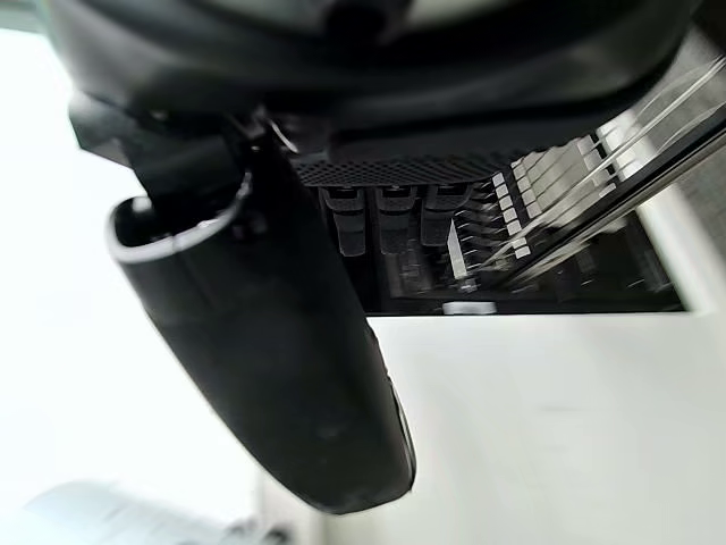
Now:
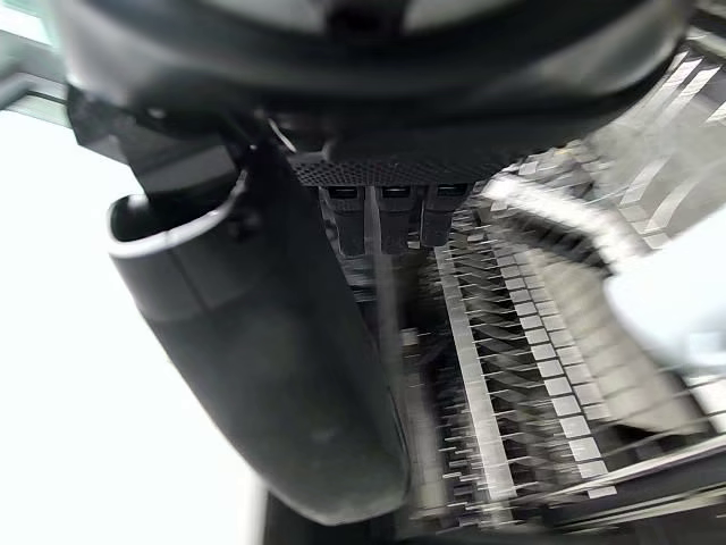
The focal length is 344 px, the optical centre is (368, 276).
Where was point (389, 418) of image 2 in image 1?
on the gripper
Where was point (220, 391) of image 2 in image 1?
on the gripper
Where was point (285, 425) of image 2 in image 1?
on the gripper
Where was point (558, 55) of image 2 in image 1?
on the gripper
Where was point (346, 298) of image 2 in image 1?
on the gripper
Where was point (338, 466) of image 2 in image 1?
on the gripper
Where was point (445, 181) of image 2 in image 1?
on the gripper
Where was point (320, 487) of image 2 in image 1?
on the gripper
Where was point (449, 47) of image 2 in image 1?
on the gripper
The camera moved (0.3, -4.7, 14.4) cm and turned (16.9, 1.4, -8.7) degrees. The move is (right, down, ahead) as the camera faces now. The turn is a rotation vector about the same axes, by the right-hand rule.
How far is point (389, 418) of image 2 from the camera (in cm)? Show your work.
In image 1: it moves with the camera, so can't triangulate
Depth: about 8.6 cm
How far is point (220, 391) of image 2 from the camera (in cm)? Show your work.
In image 1: it moves with the camera, so can't triangulate
Depth: about 6.2 cm
